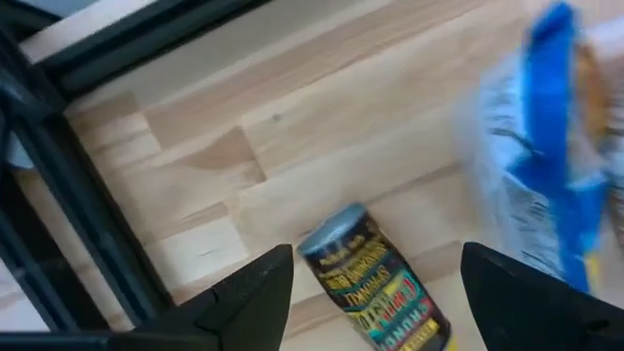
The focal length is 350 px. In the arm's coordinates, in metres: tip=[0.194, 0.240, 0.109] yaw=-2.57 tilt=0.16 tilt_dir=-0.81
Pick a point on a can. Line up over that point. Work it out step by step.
Can: pixel (377, 297)
Going straight down, the gripper lands at: (367, 191)
Offset right in the image ~ 0.004 m
Offset up in the image ~ -0.055 m
Image right, in the arm's axes = (cos(yaw), sin(yaw)) = (cos(-2.57), sin(-2.57)) = (-0.841, -0.541)
Image up, in the arm's axes = (-sin(yaw), cos(yaw)) = (0.541, -0.841)
Move = offset right * image right + offset up * image up = 0.004 * (-0.841, -0.541) + (-0.055) * (0.541, -0.841) = (-0.033, 0.044) m
Target = tip + move = (0.194, 0.240) + (-0.033, 0.044) = (0.161, 0.284) m
Length of the move = sqrt((-0.033)**2 + 0.044**2) = 0.055 m
Lined up before moving (within 0.02 m)? 0.055 >= 0.02, so no
